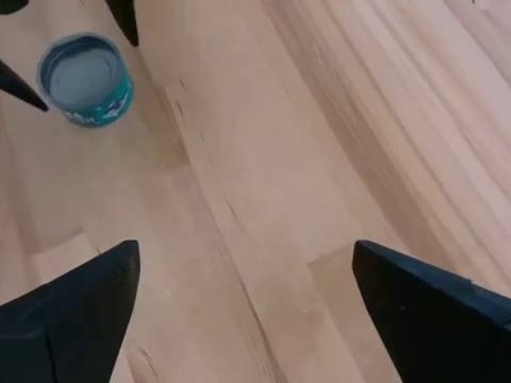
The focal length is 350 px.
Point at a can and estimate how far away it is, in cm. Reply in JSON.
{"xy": [83, 75], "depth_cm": 25.7}
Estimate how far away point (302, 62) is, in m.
0.284
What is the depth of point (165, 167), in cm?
26.5
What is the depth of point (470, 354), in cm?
6.4
